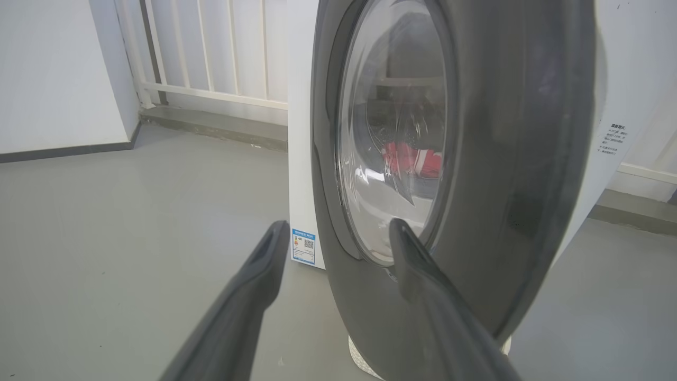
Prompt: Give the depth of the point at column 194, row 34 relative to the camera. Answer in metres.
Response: Around 1.279 m.

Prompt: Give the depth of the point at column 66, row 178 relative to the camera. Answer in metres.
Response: Around 1.074 m.

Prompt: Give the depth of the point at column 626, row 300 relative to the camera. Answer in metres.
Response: Around 0.742 m.

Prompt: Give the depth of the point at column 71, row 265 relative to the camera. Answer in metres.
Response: Around 0.684 m.

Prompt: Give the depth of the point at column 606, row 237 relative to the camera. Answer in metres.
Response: Around 1.036 m.

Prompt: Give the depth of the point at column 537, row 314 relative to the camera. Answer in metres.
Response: Around 0.683 m.

